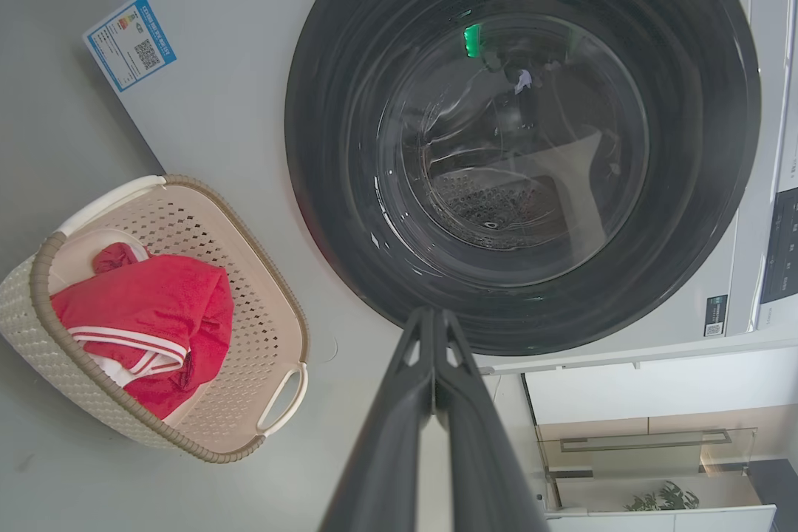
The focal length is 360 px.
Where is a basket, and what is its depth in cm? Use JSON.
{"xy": [164, 209], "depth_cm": 38.4}
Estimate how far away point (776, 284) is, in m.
0.364
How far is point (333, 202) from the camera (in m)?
0.398
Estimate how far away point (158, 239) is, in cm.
40.2
